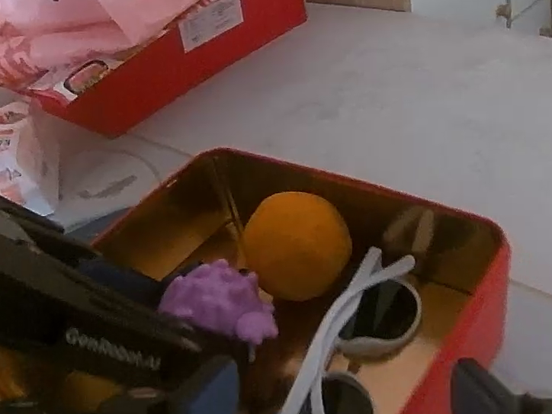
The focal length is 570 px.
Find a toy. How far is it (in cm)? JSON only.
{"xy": [296, 241], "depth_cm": 26.3}
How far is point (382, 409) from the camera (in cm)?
24.3
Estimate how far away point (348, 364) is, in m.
0.26
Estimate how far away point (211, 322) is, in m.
0.23
